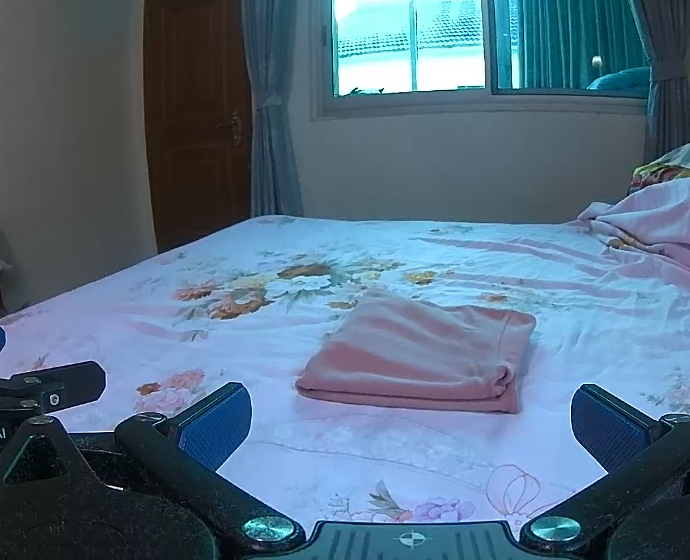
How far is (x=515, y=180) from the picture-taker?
188.9 cm

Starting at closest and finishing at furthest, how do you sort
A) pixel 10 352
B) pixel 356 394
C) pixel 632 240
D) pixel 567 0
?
pixel 356 394 → pixel 10 352 → pixel 632 240 → pixel 567 0

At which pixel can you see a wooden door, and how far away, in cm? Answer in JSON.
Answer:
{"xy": [197, 100], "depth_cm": 241.8}

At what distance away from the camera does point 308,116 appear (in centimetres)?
220.9

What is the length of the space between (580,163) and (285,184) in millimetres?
1313

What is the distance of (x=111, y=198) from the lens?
8.469 feet

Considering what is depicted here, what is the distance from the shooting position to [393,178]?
6.901ft

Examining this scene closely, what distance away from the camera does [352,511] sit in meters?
0.367

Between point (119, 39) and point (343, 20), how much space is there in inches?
54.51

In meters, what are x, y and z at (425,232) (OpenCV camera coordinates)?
(0.213, -0.126, 1.288)

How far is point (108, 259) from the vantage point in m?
2.602

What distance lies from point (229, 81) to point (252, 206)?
26.60 inches

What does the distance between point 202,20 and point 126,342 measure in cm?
218.4

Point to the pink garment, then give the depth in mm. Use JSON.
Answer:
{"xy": [423, 360], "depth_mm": 550}

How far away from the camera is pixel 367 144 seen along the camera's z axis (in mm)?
2121

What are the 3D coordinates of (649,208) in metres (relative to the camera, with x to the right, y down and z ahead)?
(0.635, -0.151, 0.875)

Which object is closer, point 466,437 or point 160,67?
point 466,437

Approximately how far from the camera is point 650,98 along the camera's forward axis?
4.988ft

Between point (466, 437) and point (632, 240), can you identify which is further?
point (632, 240)
